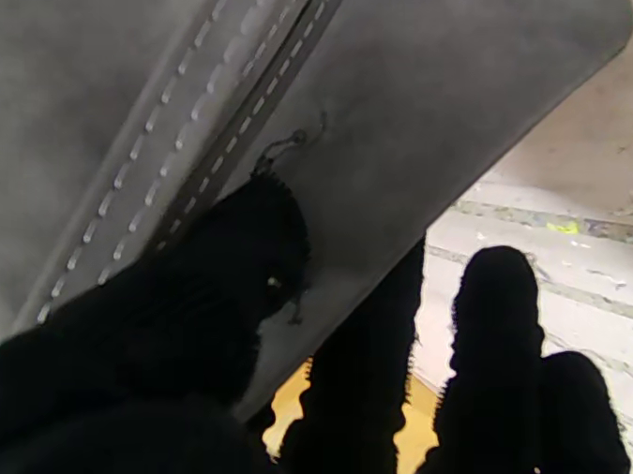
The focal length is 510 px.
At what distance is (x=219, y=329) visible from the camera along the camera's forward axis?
0.236 ft

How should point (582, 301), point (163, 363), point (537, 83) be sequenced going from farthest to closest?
1. point (582, 301)
2. point (537, 83)
3. point (163, 363)

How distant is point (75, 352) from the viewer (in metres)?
0.06

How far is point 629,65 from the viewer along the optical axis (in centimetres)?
14.3

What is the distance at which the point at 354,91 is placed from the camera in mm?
113

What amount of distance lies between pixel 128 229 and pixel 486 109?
7.9 centimetres

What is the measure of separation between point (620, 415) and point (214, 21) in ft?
0.91

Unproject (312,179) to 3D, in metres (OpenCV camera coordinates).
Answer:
(-0.001, -0.012, 0.112)

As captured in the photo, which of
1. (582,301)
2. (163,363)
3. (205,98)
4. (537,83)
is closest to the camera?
(163,363)

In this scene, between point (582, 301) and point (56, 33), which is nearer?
point (56, 33)

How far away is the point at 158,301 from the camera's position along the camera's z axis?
0.07m

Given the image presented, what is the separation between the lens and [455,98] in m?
0.11

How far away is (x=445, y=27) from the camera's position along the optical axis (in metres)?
0.12

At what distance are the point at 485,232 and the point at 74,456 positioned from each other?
22.3cm

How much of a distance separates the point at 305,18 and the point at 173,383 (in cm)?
7.4

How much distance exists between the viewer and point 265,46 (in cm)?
9.8

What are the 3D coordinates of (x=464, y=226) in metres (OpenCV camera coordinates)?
(0.072, -0.005, 0.258)

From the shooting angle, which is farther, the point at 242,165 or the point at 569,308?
the point at 569,308

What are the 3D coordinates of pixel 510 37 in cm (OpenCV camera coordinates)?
(4.1, -4.2, 11.6)

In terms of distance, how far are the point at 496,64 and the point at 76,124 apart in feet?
0.30

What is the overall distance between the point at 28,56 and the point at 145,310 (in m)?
0.07

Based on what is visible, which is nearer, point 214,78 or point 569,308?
point 214,78

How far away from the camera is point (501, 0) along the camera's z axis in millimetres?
117
